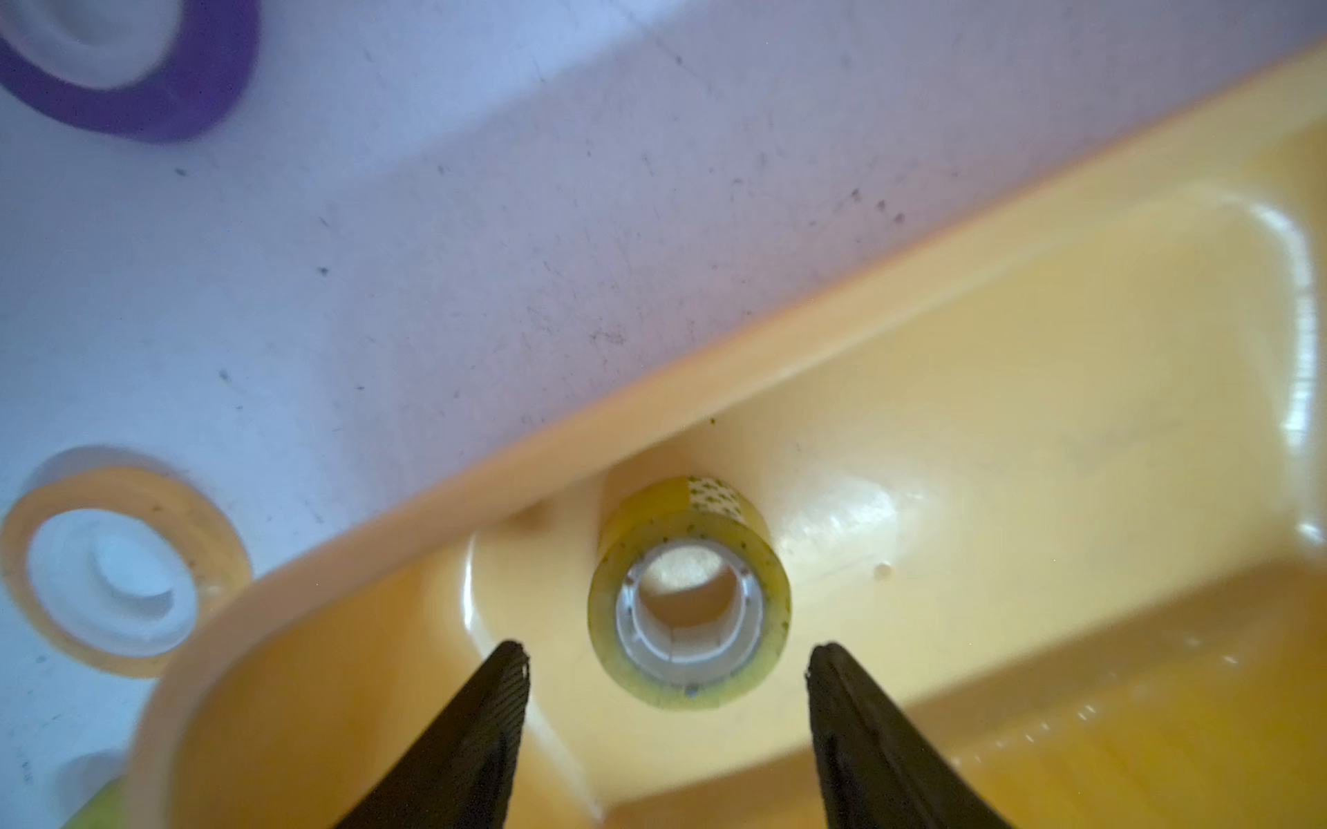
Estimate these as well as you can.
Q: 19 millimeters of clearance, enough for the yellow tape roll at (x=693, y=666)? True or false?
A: false
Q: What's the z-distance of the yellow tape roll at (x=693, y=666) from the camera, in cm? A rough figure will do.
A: The camera is 11 centimeters from the yellow tape roll at (x=693, y=666).
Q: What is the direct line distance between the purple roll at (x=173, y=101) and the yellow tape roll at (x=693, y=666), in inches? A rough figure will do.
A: Close to 6 inches.
